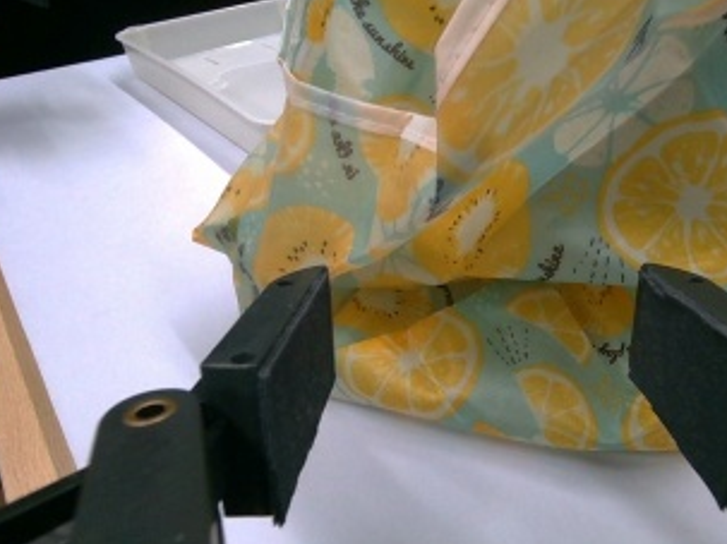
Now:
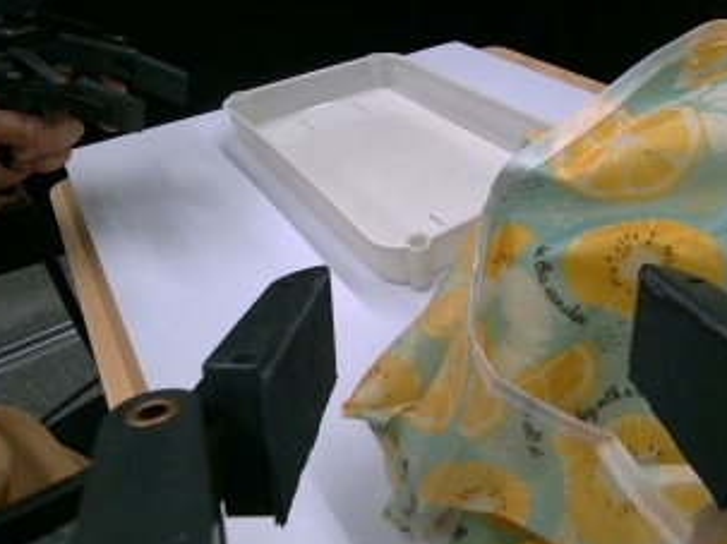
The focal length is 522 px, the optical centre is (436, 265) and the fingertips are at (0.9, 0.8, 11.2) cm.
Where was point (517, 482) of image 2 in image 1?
[343, 226]
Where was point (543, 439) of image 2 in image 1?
[353, 150]
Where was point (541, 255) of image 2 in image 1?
out of view
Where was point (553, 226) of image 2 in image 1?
out of view
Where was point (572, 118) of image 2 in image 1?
out of view
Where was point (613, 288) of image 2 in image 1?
[433, 23]
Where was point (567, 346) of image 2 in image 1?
[396, 93]
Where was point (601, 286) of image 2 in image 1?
[421, 19]
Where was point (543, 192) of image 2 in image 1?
out of view
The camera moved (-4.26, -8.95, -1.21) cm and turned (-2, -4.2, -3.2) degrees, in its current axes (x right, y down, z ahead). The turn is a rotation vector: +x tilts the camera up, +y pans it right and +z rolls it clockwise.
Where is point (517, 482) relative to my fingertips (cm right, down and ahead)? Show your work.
In image 1: (343, 226)
Lens distortion: small
With the camera's turn undone = (343, 226) rotated by (2, 4.2, 3.2) degrees = (385, 204)
Shift in y = 204 - 482 = -278 px
Pixels from centre = 204 - 265 = -61 px
Depth = (focal length · move down - pixels from centre · move ahead) / shift = (522 · (-8.95) - (-61) · (-1.21)) / (-278) = (-4671.9 - 73.81) / (-278) = -4745.71 / (-278) = 17.1 cm
Right of the camera = (x - centre x) · depth / focal length = (517 - 436) · 17.1 / 522 = 2.7 cm
Down from the camera = (y - centre y) · depth / focal length = (482 - 265) · 17.1 / 522 = 7.1 cm
Offset = (right, down, depth) - fingertips = (2.7, 7.1, 17.1) - (0.9, 0.8, 11.2) = (1.8, 6.3, 5.9) cm
Between the fingers? no
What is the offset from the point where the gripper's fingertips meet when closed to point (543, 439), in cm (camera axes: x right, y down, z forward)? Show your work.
In image 1: (353, 150)
Lens distortion: small
With the camera's turn undone = (353, 150) rotated by (2, 4.2, 3.2) degrees = (398, 128)
Shift in y = 128 - 439 = -311 px
Pixels from centre = 128 - 265 = -137 px
Depth = (focal length · move down - pixels from centre · move ahead) / shift = (522 · (-8.95) - (-137) · (-1.21)) / (-311) = (-4671.9 - 165.77) / (-311) = -4837.67 / (-311) = 15.6 cm
Right of the camera = (x - centre x) · depth / focal length = (543 - 436) · 15.6 / 522 = 3.2 cm
Down from the camera = (y - centre y) · depth / focal length = (439 - 265) · 15.6 / 522 = 5.2 cm
Offset = (right, down, depth) - fingertips = (3.2, 5.2, 15.6) - (0.9, 0.8, 11.2) = (2.3, 4.4, 4.4) cm
Between the fingers? no
